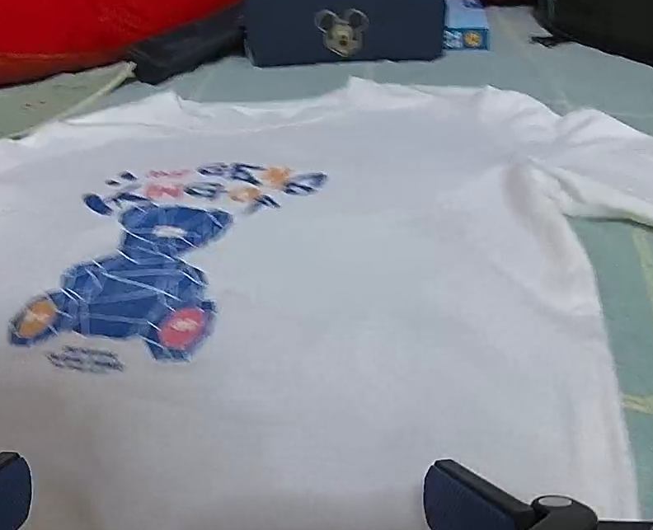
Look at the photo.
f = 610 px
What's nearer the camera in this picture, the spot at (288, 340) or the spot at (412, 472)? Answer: The spot at (412, 472).
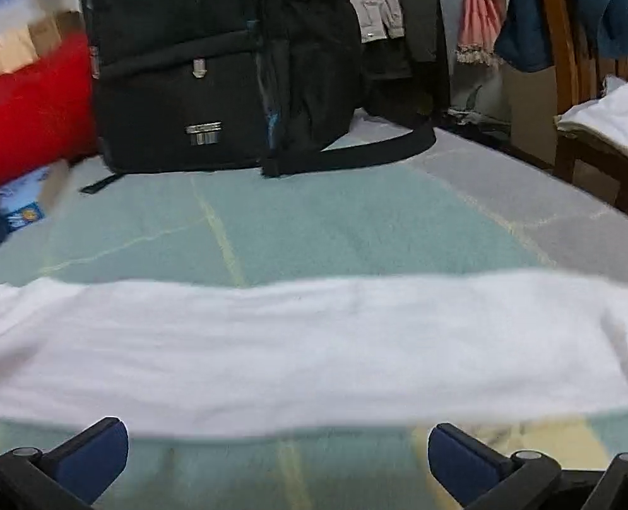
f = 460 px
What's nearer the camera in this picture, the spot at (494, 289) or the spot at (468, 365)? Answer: The spot at (468, 365).
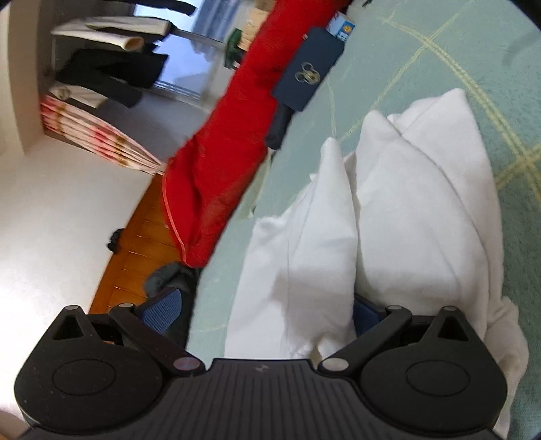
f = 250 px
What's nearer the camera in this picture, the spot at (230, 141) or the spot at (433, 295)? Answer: The spot at (433, 295).
